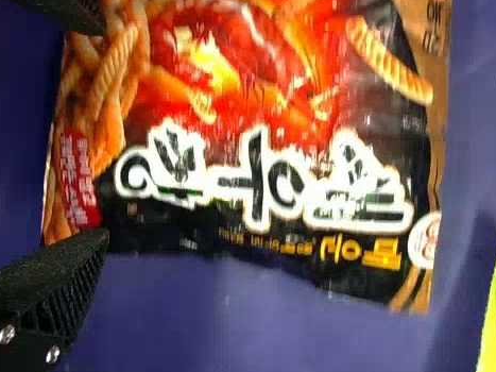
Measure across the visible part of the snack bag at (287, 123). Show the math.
Real size: about 19.3 cm
Opposite edges: (56, 110), (444, 133)
Size in the image = sqrt((444 - 56)^2 + (133 - 110)^2) = 389 px
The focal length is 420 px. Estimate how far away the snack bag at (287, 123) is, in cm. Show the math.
Depth = focal length * real size / size in the image = 420 * 19.3 / 389 = 20.8 cm
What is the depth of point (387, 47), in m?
0.186
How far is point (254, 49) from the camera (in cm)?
19.3
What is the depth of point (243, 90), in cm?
19.3
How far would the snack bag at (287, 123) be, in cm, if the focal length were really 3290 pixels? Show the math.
Depth = focal length * real size / size in the image = 3290 * 19.3 / 389 = 163.2 cm
